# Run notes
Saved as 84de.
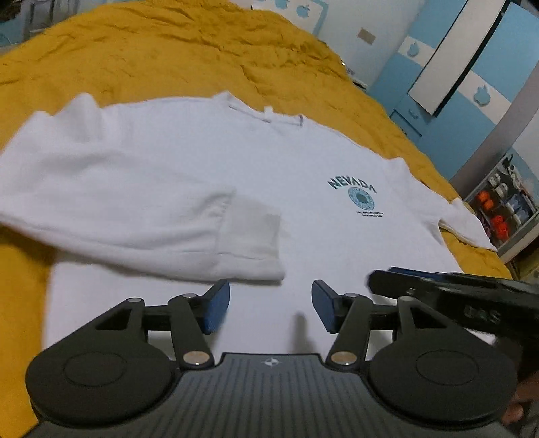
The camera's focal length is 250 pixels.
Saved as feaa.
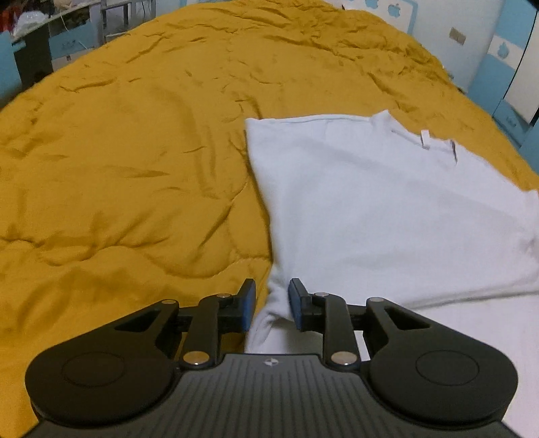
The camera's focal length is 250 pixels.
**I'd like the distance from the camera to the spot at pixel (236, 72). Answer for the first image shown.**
The spot at pixel (236, 72) appears at a camera distance of 56.9 cm.

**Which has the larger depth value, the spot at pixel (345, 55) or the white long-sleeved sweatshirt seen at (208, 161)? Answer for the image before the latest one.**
Comparing how far the spot at pixel (345, 55) and the white long-sleeved sweatshirt seen at (208, 161) are from the camera, the farther is the spot at pixel (345, 55).

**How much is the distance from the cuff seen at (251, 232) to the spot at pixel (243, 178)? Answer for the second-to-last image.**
From the cuff seen at (251, 232) to the spot at pixel (243, 178) it is 8.8 cm.

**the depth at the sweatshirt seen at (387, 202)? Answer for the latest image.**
From the lens, the sweatshirt seen at (387, 202) is about 22.1 cm away.

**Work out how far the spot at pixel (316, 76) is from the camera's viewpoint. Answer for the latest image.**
The camera sees the spot at pixel (316, 76) at a depth of 43.7 cm.

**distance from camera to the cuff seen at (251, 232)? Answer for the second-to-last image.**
The cuff seen at (251, 232) appears at a camera distance of 23.6 cm.

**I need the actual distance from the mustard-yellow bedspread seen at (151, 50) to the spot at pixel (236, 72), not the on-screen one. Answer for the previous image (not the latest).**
The spot at pixel (236, 72) lies at a distance from the mustard-yellow bedspread seen at (151, 50) of about 25.7 cm.

